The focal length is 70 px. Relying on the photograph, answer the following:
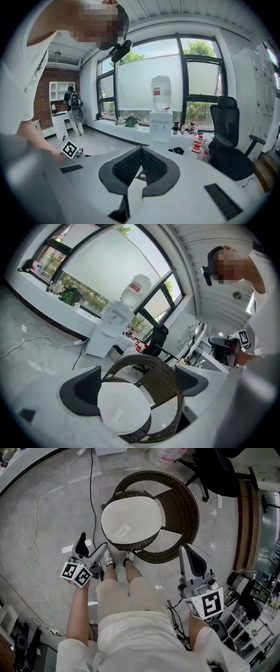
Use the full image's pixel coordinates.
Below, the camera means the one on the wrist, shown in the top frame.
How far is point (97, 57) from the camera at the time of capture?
1705 millimetres

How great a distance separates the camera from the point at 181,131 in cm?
104.5

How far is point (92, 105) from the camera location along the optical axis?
6.594ft

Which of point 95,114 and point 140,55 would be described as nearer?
point 140,55

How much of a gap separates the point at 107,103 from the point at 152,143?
1896 millimetres

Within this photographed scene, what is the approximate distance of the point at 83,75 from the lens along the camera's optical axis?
2.036 m

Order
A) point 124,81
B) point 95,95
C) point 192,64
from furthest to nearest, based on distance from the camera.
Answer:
1. point 95,95
2. point 124,81
3. point 192,64

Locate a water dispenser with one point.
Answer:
[160,114]

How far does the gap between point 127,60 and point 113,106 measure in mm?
1372

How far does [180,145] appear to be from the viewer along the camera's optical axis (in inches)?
39.79

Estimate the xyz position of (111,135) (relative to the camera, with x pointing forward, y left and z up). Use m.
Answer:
(1.713, 0.780, -0.655)

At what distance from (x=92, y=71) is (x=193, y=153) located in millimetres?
3187

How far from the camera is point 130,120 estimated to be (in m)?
1.541

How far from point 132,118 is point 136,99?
0.487 m

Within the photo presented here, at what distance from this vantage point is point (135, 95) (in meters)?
1.614

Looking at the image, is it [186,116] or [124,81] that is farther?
[124,81]

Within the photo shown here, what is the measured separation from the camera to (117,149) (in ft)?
4.186

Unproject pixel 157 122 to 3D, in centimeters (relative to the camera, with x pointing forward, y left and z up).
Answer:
(85.0, -23.5, -14.3)
